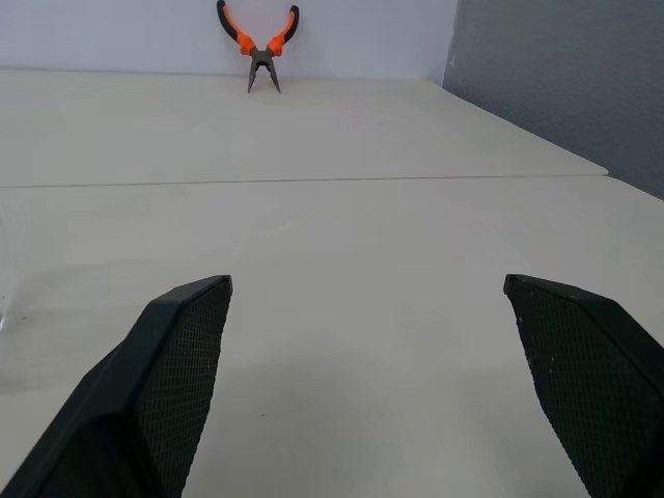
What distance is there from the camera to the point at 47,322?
0.172m

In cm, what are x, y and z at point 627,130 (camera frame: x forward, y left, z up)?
(42.5, -31.7, 12.4)

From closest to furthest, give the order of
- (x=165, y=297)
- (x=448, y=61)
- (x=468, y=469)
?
1. (x=165, y=297)
2. (x=468, y=469)
3. (x=448, y=61)

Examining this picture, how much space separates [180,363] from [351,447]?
0.250ft

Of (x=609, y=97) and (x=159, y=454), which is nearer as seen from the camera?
(x=159, y=454)

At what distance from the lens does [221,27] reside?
23.79 inches

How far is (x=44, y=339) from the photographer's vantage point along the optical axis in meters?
0.164

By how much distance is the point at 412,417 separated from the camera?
0.134 metres

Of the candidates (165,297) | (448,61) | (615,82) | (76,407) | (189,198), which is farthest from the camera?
(448,61)

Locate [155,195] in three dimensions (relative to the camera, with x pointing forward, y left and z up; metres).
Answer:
(0.282, 0.117, 0.036)

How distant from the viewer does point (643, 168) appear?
1.356 feet

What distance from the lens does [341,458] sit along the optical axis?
0.121 metres

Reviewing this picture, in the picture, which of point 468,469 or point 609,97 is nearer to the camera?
point 468,469

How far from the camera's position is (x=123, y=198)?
0.274 m

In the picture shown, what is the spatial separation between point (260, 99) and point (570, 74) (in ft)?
1.256

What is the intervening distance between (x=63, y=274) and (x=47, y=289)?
0.041 feet

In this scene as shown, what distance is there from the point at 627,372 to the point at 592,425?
0.013 m

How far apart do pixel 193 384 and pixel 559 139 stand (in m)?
0.564

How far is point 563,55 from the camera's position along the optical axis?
489 mm

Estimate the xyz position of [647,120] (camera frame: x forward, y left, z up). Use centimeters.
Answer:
(40.5, -32.3, 12.8)

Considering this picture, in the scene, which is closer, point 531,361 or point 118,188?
point 531,361

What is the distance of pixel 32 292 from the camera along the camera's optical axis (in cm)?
18.6

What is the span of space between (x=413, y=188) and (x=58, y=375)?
262mm
